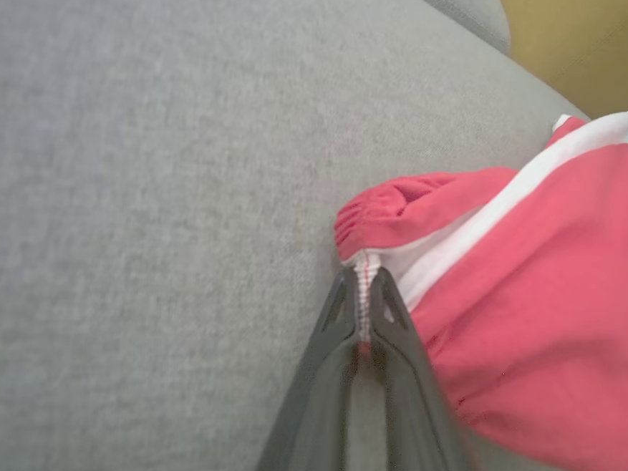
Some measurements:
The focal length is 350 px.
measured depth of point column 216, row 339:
93 millimeters
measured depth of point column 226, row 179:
112 millimeters
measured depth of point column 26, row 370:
75 millimeters
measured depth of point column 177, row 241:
98 millimeters
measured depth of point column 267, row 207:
114 millimeters
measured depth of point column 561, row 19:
491 millimeters
